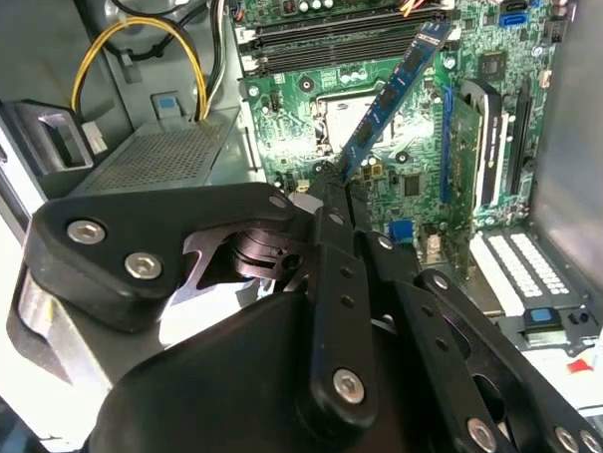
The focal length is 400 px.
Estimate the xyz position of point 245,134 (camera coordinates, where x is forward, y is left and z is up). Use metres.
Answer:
(0.342, 0.048, 0.080)

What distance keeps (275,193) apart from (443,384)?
7.0cm

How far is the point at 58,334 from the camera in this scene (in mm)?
74

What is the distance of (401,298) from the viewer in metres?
0.094

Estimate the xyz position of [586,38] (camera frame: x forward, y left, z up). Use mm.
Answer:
(265, -197, 130)

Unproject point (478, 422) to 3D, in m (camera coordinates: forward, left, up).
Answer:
(0.068, -0.031, -0.034)

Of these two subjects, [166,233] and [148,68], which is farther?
[148,68]

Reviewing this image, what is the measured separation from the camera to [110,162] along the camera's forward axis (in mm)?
269

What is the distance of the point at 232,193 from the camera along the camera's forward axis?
0.353 ft

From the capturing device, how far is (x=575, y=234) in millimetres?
311

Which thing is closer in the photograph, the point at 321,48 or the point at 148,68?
the point at 321,48

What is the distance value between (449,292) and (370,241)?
27 mm

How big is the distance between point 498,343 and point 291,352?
5.8cm

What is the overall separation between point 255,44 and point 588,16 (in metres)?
0.229

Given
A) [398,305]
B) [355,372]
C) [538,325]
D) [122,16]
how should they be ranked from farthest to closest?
[538,325] → [122,16] → [398,305] → [355,372]

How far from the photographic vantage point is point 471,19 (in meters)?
0.285

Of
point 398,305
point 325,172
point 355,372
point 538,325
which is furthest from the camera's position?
point 538,325

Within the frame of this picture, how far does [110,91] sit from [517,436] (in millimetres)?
344

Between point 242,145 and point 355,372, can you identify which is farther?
point 242,145

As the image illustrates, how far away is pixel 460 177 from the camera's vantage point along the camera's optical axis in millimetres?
308

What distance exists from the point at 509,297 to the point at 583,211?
0.282 feet

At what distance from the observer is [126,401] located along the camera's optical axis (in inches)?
2.11

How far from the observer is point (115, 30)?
254 mm
